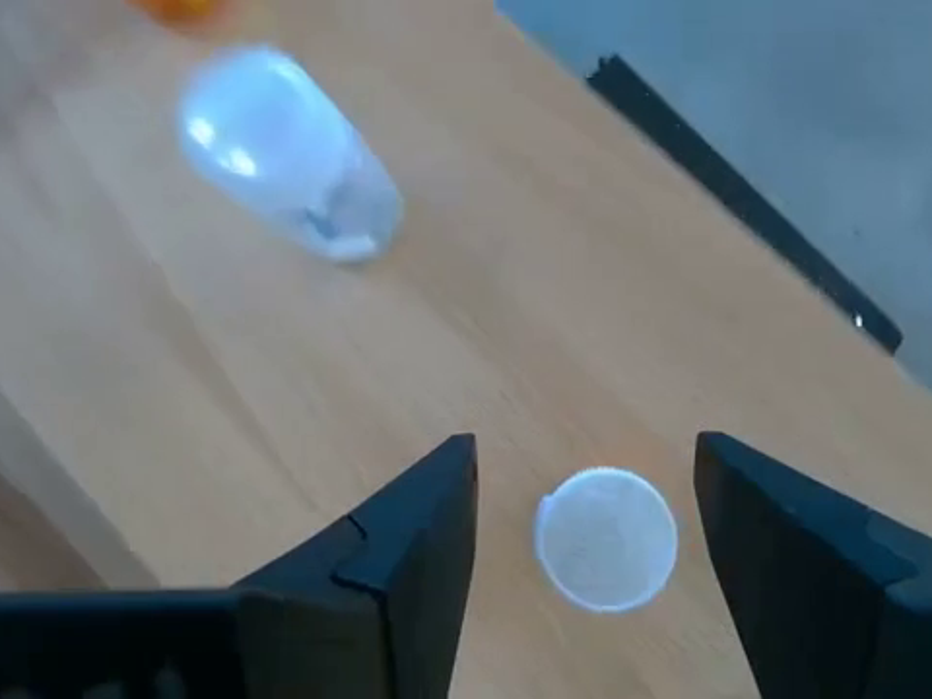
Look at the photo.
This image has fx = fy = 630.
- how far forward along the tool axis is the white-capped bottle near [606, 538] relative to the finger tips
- The white-capped bottle near [606, 538]: 1.9in.
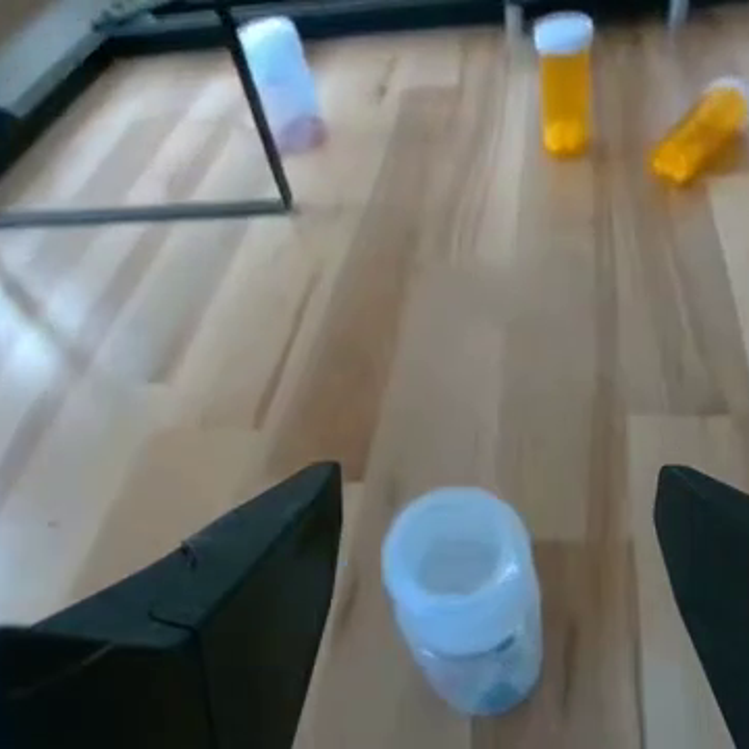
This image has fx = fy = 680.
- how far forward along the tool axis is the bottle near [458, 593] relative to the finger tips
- The bottle near [458, 593]: 1.0in.
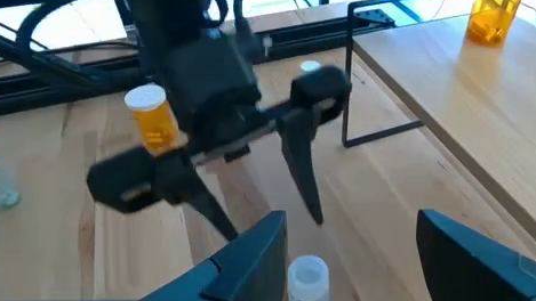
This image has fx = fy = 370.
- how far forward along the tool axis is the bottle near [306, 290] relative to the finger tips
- The bottle near [306, 290]: 5.1in.
